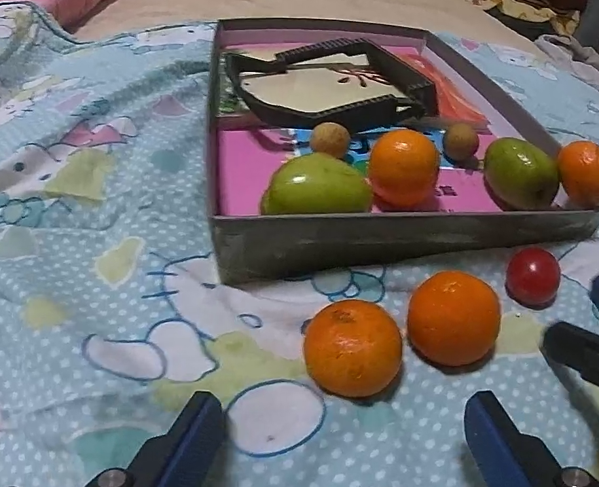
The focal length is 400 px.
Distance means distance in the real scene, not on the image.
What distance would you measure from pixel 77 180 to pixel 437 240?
0.192 m

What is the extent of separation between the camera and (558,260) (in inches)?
7.49

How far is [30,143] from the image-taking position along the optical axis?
208 millimetres

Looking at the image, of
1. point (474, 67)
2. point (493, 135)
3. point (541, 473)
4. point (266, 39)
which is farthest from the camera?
point (266, 39)

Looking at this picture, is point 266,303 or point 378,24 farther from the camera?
point 378,24

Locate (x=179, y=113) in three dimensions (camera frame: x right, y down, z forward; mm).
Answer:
(-85, -92, 265)

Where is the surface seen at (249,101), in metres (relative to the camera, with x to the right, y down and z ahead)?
(-0.031, -0.085, 0.231)

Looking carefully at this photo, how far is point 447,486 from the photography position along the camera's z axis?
11.4 cm

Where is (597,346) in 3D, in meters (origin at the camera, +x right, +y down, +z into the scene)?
(0.113, 0.037, 0.119)

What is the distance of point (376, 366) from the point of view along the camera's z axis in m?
0.131

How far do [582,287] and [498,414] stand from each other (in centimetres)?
13.8

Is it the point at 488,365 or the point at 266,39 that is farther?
the point at 266,39

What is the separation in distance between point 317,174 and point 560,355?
0.128 m

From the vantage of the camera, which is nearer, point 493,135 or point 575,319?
point 575,319

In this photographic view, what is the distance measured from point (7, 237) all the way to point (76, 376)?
10.3cm

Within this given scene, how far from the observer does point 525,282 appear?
0.555ft

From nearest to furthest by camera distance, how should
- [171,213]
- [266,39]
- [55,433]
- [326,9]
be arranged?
[55,433] → [171,213] → [266,39] → [326,9]

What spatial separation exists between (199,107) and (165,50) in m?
0.149

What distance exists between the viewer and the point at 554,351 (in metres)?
0.139

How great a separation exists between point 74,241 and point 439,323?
17.6 cm

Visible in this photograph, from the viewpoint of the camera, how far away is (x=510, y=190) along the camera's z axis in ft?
0.683

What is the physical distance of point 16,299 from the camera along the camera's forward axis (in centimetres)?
13.7

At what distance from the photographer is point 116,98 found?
25.5 cm
